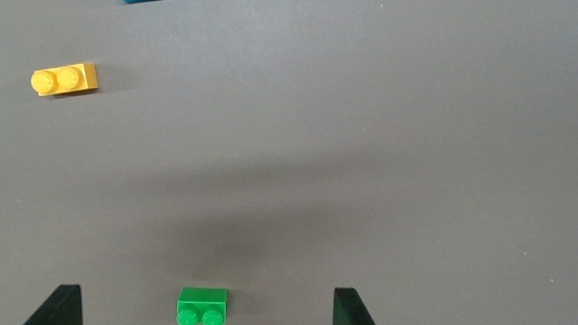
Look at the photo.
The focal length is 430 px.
### Suppose the green two-stud brick at (200, 305) and the yellow block at (75, 77) trade spots. Would the green two-stud brick at (200, 305) then be the one farther left in the image?
yes

### Which direction, left or right, would the yellow block at (75, 77) need to go to end up on the other side of the green two-stud brick at (200, 305) as seen by the camera?
right

